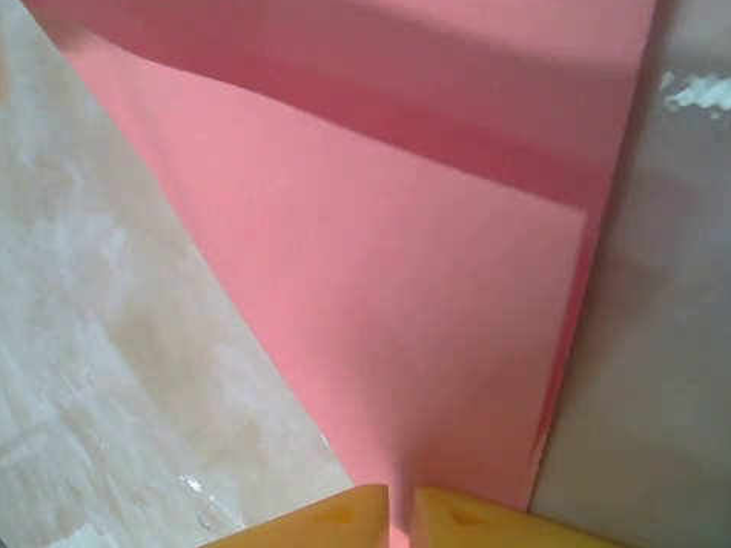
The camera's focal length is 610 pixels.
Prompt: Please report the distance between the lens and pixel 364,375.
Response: The camera is 9.0 cm from pixel 364,375.

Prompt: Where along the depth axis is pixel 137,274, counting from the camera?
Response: Maybe 13.4 cm.

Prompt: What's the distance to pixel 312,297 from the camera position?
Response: I'd say 9.4 cm.

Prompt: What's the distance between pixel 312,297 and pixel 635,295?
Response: Estimated: 4.9 cm.

